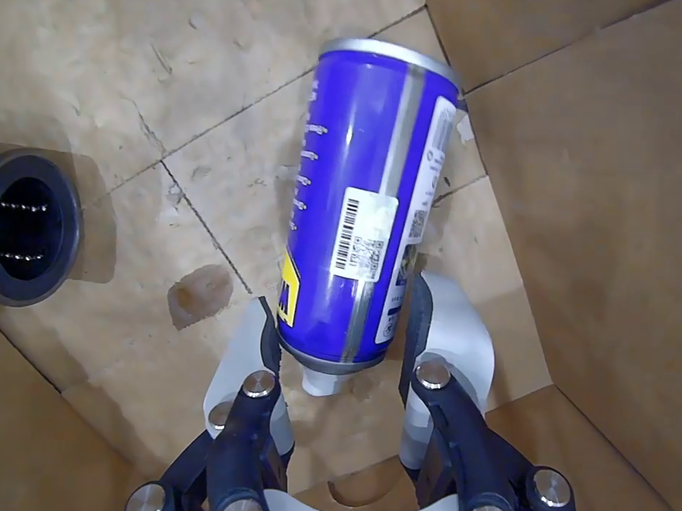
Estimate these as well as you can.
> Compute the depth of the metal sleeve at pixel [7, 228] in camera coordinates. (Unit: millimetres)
Around 116 millimetres.
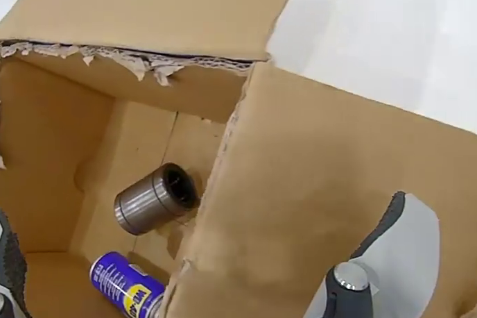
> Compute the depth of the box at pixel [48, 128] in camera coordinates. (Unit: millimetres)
Around 382 millimetres.
